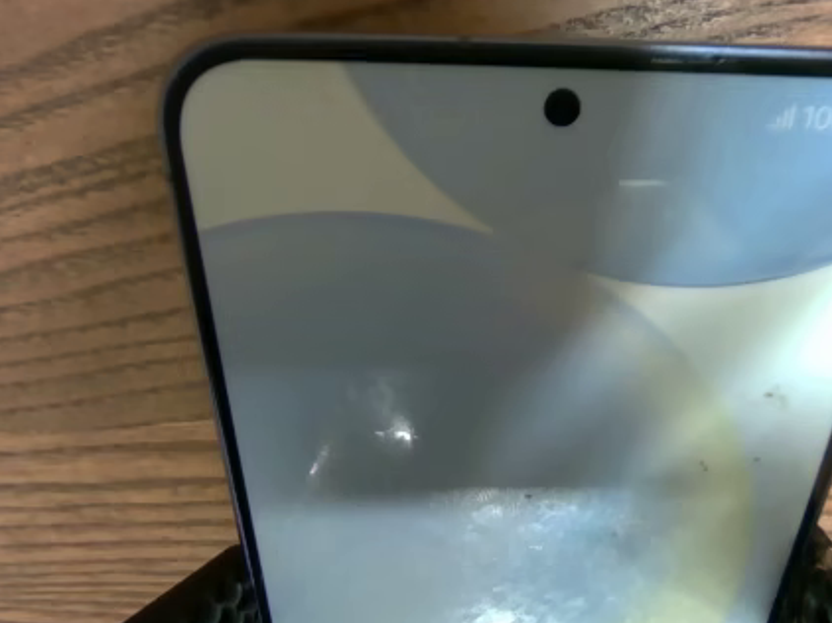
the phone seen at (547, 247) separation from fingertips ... 5.4 cm
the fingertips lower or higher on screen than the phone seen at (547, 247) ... lower
